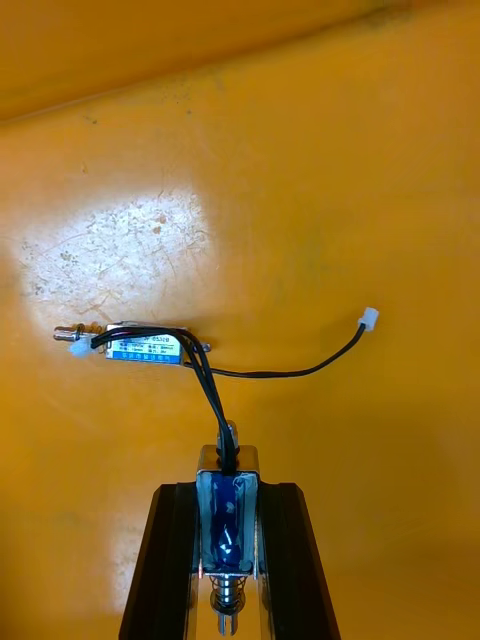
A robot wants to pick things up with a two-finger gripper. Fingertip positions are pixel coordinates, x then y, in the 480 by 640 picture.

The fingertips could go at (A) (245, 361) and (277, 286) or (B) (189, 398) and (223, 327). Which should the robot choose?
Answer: B

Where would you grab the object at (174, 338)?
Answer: [[138, 382], [143, 293]]

